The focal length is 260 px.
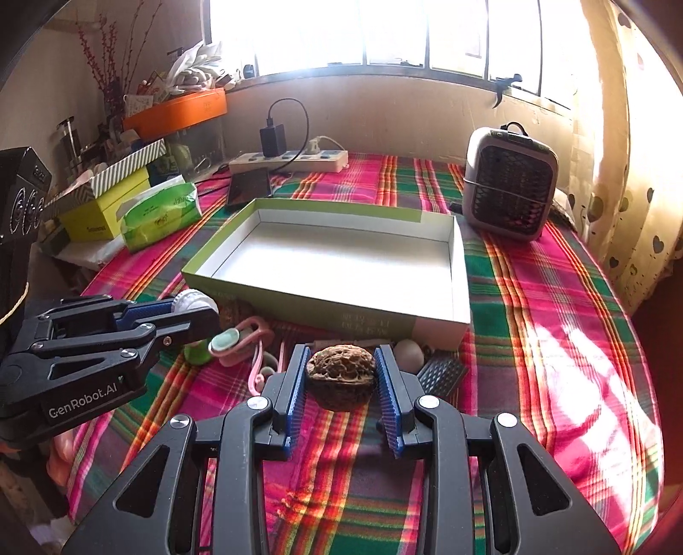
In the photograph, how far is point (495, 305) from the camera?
0.208m

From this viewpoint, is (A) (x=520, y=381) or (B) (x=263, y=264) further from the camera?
(B) (x=263, y=264)

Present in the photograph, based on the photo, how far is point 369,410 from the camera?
15.5cm

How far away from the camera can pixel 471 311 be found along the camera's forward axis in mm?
207

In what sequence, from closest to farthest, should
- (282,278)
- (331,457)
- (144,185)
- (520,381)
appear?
(331,457) < (520,381) < (282,278) < (144,185)

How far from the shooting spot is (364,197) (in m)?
0.364

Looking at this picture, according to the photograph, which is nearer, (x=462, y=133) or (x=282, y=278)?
(x=282, y=278)

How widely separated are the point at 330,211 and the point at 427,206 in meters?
0.145

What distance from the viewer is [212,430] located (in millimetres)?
67

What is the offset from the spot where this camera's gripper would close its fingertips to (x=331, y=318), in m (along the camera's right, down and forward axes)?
(-0.007, -0.013, 0.058)

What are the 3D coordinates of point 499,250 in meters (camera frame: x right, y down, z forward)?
(0.188, -0.043, 0.267)

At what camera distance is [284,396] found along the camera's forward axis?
3.22 inches

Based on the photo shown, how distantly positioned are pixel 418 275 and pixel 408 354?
10.2cm

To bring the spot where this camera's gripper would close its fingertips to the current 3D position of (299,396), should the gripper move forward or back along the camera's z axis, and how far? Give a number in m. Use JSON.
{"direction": "back", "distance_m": 0.041}

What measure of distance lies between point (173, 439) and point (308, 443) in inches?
4.06

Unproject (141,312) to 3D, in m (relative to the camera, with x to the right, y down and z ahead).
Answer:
(-0.115, 0.015, 0.120)

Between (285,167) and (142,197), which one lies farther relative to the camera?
(285,167)

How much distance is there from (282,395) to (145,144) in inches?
27.27

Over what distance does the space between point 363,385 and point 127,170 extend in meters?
0.530

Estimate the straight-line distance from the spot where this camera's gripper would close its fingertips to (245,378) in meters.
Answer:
0.088

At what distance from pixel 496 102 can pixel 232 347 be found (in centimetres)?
65.6

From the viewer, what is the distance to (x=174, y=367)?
0.178 m

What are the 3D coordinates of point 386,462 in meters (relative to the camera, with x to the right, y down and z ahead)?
(0.027, 0.104, 0.128)

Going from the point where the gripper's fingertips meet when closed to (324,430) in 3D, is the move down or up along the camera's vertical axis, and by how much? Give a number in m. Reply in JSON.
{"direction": "down", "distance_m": 0.053}

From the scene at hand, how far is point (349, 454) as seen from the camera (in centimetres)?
13.4

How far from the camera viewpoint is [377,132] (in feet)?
1.739

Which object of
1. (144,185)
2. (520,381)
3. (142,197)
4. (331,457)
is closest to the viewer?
(331,457)
